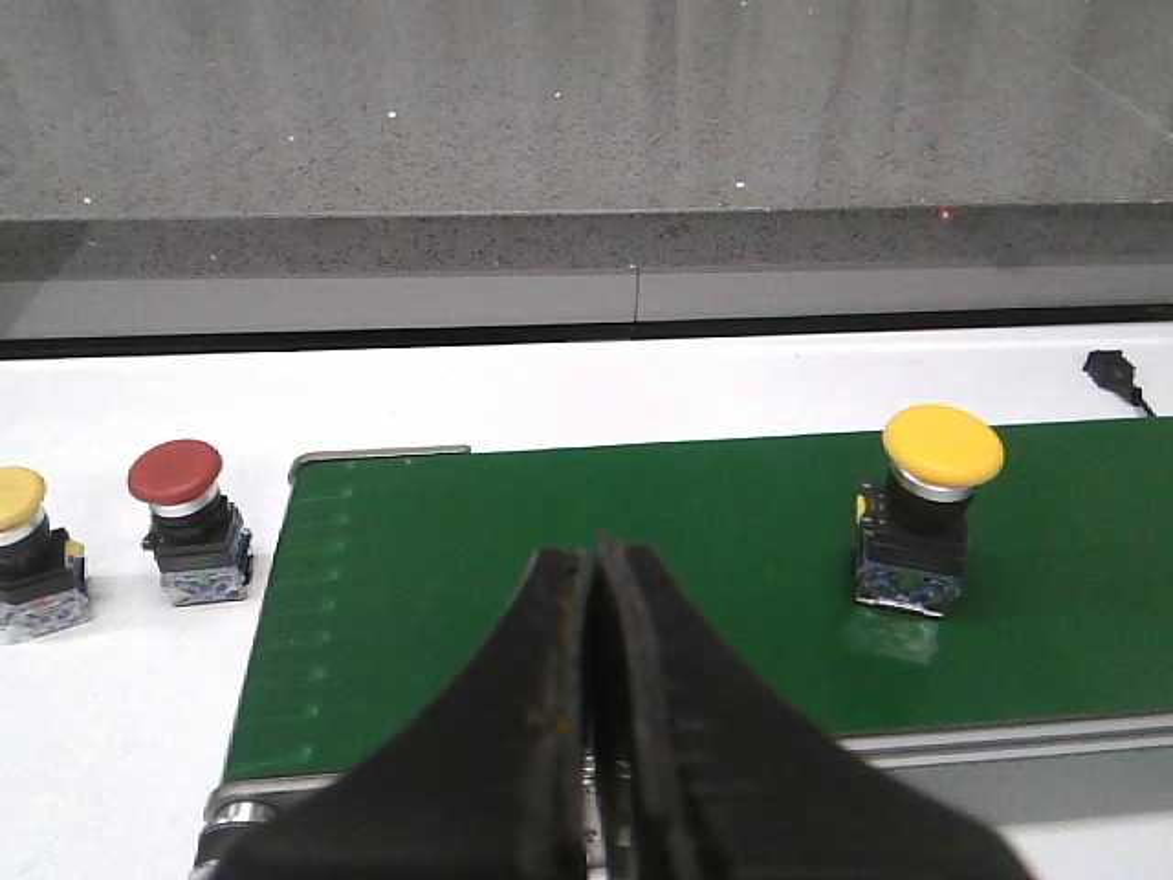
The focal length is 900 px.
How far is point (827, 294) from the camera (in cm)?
59.2
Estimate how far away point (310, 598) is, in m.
0.341
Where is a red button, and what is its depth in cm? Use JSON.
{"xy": [173, 472], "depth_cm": 38.8}
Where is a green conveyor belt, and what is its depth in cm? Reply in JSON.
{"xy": [400, 560], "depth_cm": 35.6}
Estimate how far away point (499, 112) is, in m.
0.650
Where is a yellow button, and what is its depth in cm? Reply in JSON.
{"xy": [939, 444], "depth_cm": 31.6}
